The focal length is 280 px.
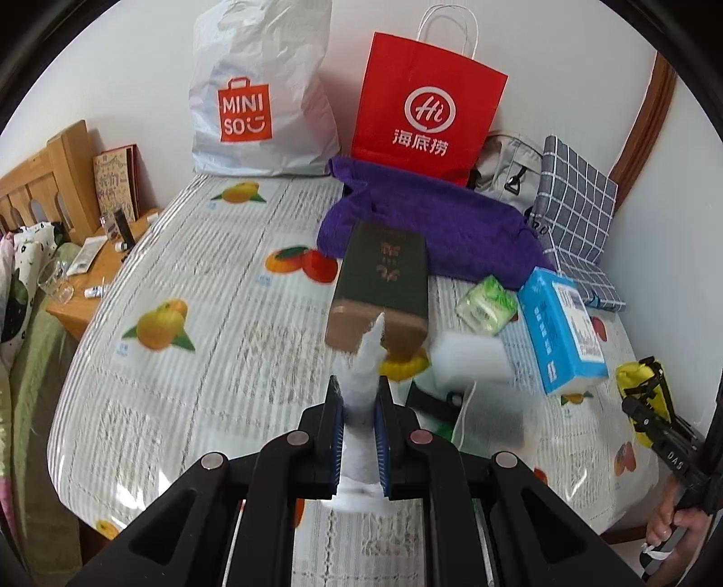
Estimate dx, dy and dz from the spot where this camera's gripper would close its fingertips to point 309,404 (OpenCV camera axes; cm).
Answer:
(-3.9, 4.0, 8.8)

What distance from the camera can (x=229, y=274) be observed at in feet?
0.924

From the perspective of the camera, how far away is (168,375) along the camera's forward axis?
203mm

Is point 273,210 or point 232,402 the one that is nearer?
point 232,402

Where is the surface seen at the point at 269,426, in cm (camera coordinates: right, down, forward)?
(-7.1, 9.0, 20.2)

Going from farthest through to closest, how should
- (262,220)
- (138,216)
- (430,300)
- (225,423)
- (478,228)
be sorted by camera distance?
(138,216) → (478,228) → (262,220) → (430,300) → (225,423)

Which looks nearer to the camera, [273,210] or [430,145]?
[273,210]

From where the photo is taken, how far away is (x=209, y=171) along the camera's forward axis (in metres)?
0.385

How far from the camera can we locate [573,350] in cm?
23.8

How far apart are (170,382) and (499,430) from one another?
31.0cm

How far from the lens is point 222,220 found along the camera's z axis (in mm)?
331

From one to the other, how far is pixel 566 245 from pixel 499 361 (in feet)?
1.290

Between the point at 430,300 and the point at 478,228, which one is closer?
the point at 430,300

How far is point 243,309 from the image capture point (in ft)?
0.856

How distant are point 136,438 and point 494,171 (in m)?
0.664

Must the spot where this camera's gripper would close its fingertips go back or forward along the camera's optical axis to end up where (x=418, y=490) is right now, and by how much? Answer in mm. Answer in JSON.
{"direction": "back", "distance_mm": 68}

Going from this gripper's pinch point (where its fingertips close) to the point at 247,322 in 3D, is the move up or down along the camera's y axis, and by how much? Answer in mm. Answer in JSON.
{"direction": "up", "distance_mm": 27}

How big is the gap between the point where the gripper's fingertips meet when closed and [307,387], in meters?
0.109

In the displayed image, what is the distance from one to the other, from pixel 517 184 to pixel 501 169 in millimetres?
43

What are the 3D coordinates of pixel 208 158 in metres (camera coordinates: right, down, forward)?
(-0.257, -0.269, 0.376)

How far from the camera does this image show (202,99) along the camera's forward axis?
27.7 cm

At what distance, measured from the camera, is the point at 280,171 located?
389 mm

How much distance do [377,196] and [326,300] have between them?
0.219 m

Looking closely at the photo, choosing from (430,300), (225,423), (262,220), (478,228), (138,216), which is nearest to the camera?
(225,423)

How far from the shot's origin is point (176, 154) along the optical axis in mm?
487

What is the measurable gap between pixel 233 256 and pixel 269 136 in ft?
0.621

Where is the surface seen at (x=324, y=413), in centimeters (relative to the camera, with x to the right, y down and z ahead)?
(-1.1, 3.4, 9.0)
